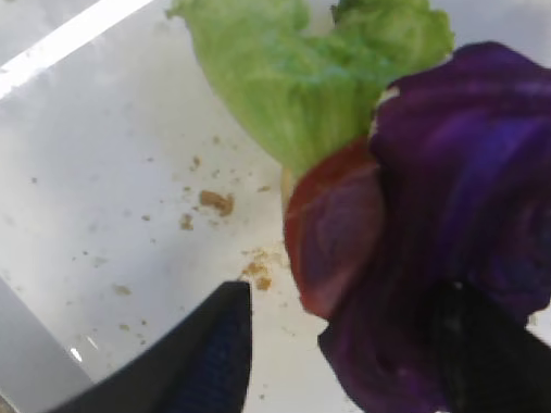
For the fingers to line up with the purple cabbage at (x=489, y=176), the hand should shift 3.0 cm to the right.
